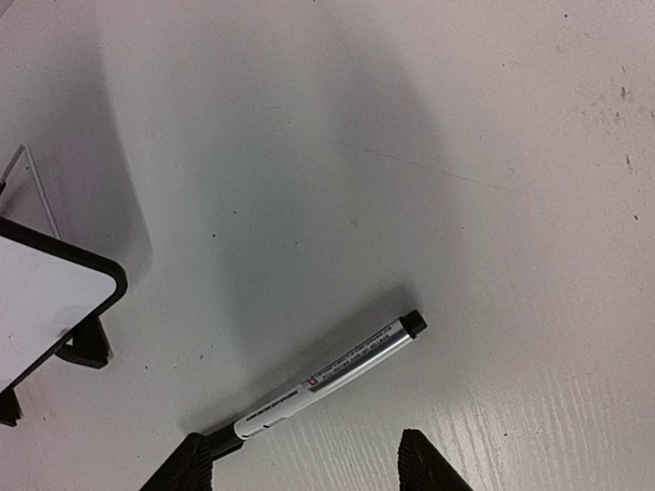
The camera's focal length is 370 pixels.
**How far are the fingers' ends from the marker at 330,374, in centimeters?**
6.0 cm

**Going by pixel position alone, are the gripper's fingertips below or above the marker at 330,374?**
below

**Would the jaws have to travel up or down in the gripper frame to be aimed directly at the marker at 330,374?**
down

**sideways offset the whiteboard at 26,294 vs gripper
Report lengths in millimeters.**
left 134 mm

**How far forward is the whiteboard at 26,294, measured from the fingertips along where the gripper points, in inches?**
2.3 in

